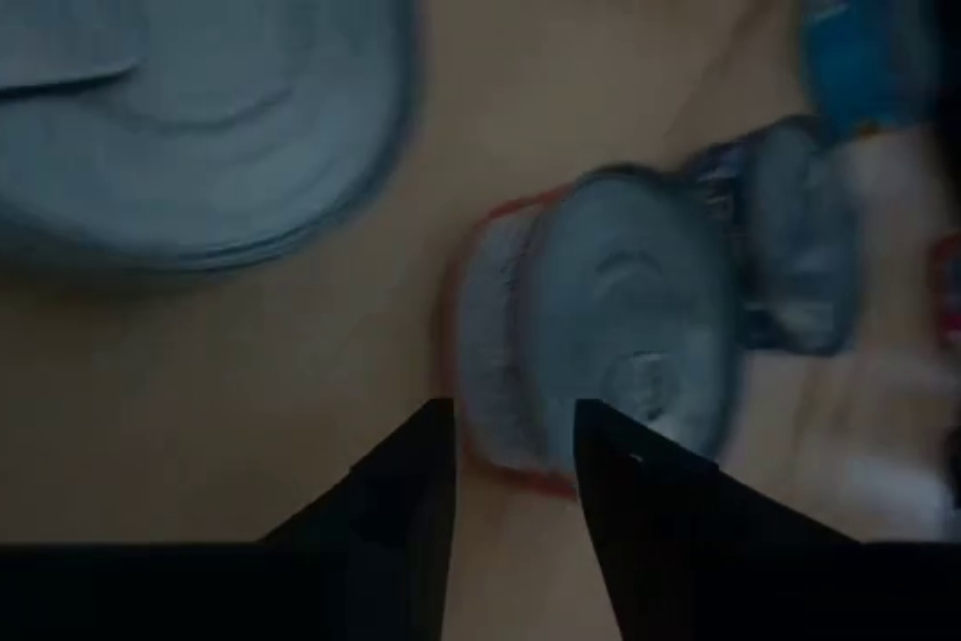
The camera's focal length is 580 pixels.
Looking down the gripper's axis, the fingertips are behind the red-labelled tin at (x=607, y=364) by 2.6 cm.
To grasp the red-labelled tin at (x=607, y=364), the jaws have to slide right.
